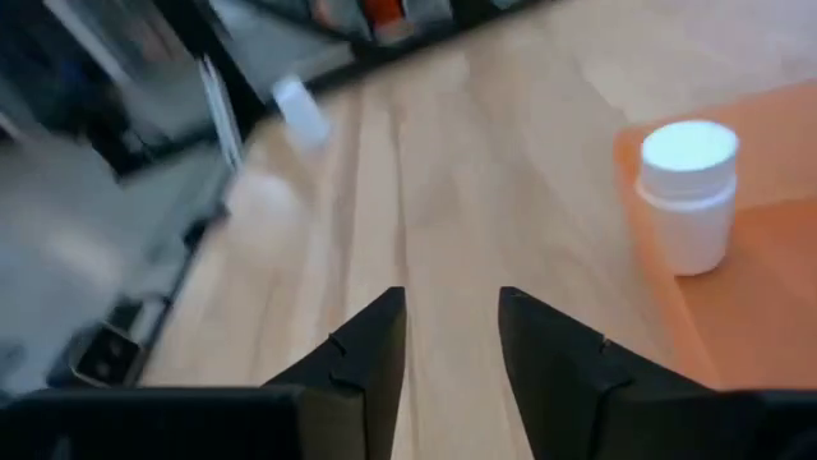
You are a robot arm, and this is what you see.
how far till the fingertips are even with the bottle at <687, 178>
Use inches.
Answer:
roughly 2.8 in
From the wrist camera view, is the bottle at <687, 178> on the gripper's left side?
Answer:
no
